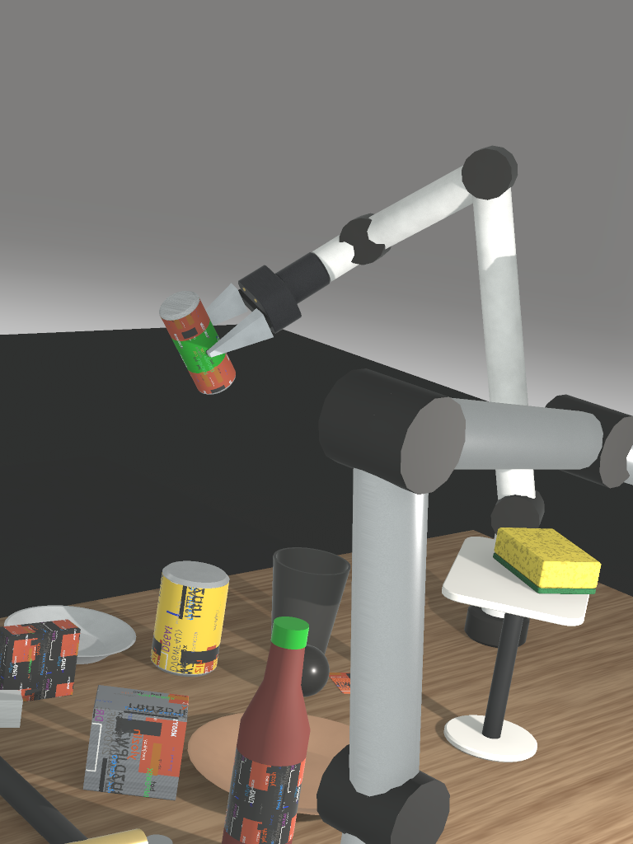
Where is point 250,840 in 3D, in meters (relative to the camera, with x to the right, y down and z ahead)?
(-0.055, 0.353, 1.446)

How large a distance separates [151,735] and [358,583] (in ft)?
1.55

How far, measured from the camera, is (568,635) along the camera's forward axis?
2179mm

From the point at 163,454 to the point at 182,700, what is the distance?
409.2 centimetres

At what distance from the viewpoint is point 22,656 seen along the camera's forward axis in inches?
67.99

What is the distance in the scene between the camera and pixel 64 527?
15.780 ft

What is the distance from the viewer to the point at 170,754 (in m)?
1.58

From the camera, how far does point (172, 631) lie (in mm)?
1855

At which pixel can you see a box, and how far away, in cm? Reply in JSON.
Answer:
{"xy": [136, 743], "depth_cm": 157.2}

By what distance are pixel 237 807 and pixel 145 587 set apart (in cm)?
303.1

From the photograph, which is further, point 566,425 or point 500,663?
point 500,663

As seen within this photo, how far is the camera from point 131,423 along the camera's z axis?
6.00 meters

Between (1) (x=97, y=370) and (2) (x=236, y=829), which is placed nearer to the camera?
(2) (x=236, y=829)

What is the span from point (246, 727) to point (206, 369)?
77.2 cm

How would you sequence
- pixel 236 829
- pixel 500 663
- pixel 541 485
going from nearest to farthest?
1. pixel 236 829
2. pixel 500 663
3. pixel 541 485

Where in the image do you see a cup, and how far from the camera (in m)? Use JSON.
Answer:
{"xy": [309, 589], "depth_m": 1.923}

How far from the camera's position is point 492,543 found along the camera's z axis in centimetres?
186.9

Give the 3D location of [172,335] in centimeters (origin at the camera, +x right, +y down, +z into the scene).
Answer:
(-17.7, -10.7, 210.4)

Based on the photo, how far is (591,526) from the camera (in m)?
5.63
